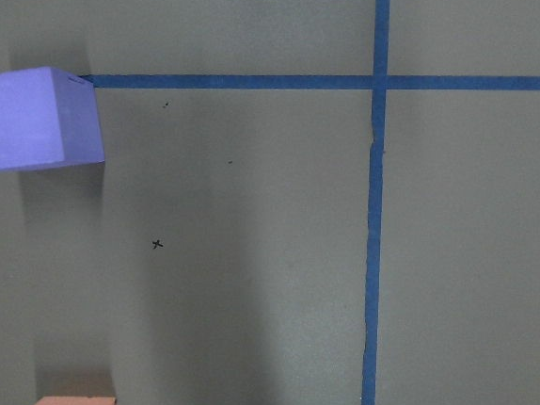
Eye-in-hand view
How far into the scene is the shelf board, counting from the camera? no shelf board in view
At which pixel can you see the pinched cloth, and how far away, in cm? not in the image
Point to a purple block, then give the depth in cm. (36, 118), 27 cm
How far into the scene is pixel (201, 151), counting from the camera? approx. 33 cm
